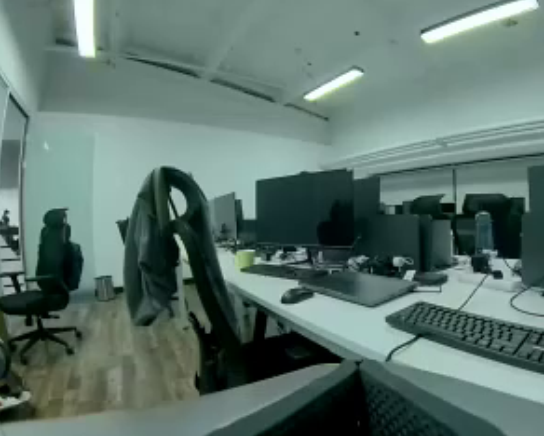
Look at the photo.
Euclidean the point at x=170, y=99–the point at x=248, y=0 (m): 1.9
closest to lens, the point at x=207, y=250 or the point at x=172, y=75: point at x=207, y=250
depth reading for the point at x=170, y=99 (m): 4.2
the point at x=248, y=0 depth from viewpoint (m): 2.9
